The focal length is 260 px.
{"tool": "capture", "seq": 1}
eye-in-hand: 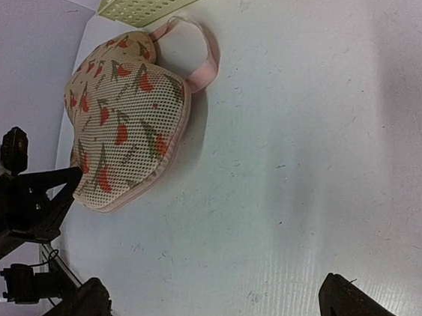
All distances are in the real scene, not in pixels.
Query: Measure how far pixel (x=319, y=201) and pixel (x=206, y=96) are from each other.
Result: ~15.5 cm
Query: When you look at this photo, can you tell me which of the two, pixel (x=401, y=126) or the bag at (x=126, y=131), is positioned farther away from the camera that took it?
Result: the bag at (x=126, y=131)
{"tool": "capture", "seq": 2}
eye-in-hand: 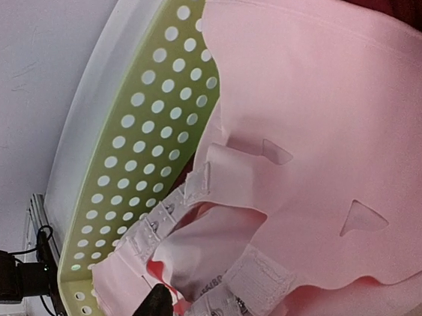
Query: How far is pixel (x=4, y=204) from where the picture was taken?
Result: ~43.2 cm
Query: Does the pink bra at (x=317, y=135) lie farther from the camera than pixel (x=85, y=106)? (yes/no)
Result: no
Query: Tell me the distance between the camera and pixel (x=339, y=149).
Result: ~9.4 cm
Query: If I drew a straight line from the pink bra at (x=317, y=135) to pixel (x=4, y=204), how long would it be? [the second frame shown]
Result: ~60.5 cm
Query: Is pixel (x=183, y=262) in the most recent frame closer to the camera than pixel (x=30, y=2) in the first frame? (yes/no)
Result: yes
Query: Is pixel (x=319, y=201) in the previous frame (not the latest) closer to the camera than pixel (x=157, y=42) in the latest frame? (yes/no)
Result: no
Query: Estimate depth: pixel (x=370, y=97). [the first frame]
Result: ~15.3 cm
